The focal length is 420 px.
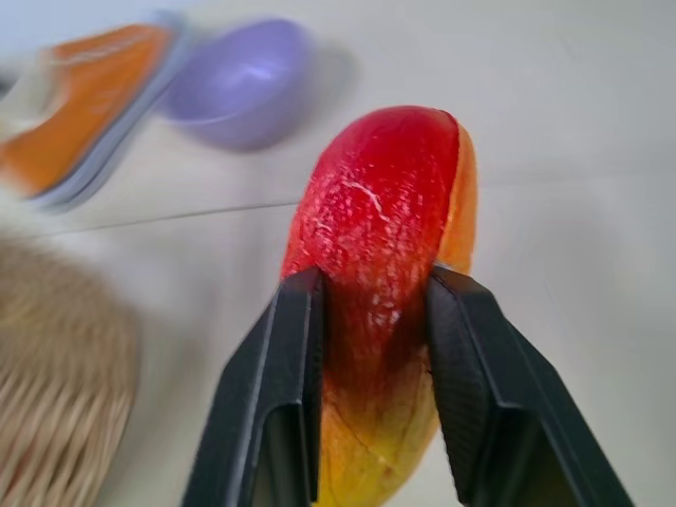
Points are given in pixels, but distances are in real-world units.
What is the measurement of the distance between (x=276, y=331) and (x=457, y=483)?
0.041 meters

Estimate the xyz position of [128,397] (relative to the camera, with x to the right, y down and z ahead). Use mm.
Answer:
(-112, 80, 227)

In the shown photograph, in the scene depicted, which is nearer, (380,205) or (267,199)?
(380,205)

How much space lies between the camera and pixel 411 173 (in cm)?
8.9

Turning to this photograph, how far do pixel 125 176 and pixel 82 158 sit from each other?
0.043 metres

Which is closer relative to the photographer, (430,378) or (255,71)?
(430,378)

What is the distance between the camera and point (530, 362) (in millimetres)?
63

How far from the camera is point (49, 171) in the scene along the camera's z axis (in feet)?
1.186

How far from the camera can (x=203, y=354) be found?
0.245 metres

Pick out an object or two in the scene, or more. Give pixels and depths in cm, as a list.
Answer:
- mango (385, 285): 8.5 cm

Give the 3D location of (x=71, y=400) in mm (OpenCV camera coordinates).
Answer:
(-121, 69, 191)

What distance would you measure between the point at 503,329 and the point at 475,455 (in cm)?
2.0

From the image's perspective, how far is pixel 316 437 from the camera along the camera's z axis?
65 mm

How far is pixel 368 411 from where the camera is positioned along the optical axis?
0.292 feet

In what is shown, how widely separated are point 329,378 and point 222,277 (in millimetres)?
196

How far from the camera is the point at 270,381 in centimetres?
6.2

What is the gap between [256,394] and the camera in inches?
2.38

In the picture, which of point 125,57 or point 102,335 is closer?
point 102,335
